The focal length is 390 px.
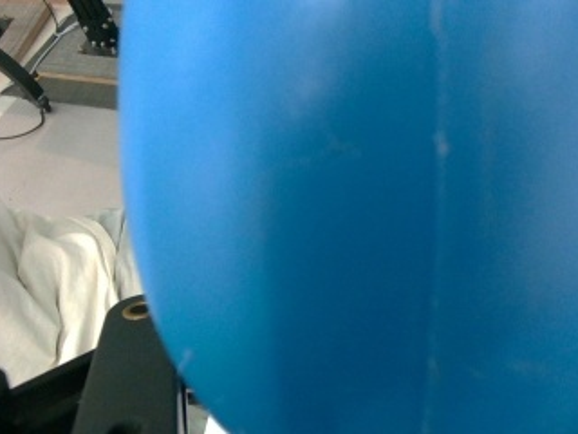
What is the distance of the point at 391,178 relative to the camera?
0.05 metres

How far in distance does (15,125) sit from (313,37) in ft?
5.53

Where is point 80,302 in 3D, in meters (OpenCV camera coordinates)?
(-0.215, 0.089, 0.412)

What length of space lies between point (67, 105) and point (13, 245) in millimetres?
1187

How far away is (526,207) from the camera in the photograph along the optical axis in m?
0.05

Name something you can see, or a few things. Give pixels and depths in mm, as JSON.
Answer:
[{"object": "blue wall", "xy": [400, 217], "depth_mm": 47}]

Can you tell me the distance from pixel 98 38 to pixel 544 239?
180.4 centimetres

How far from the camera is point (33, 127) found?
138.2 centimetres

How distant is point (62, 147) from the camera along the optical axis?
1313 millimetres

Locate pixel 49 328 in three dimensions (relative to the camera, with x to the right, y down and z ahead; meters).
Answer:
(-0.230, 0.107, 0.384)

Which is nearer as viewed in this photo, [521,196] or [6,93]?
[521,196]

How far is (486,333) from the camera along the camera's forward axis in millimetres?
50

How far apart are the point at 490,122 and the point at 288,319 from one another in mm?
34

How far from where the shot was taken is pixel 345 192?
4.7cm

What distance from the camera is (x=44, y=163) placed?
4.201ft

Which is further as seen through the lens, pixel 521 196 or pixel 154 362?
pixel 154 362

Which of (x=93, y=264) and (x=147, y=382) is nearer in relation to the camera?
(x=147, y=382)

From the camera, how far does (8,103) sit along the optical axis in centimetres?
146.0
